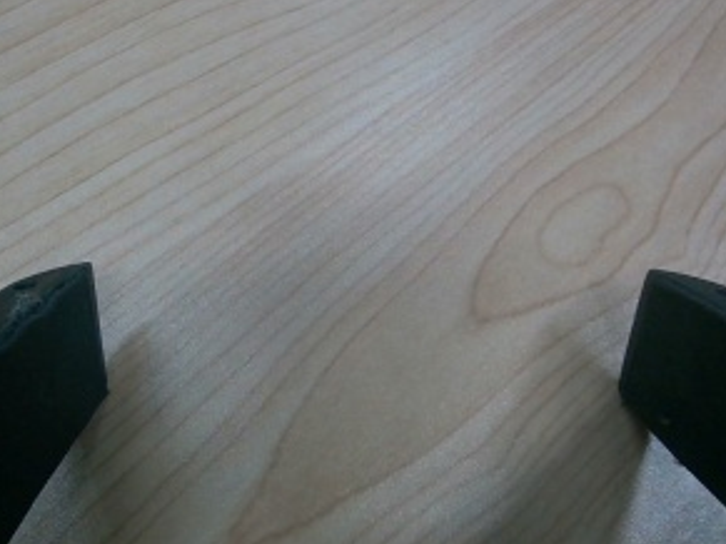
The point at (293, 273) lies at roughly 10.6 cm from the camera.
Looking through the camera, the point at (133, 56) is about 12.5 cm away.
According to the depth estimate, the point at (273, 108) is 12.2 cm from the camera.
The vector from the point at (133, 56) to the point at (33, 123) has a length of 2.8 cm.
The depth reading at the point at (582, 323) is 10.7 cm.
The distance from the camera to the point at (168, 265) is 10.4 cm.
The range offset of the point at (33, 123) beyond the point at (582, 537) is 2.2 cm.
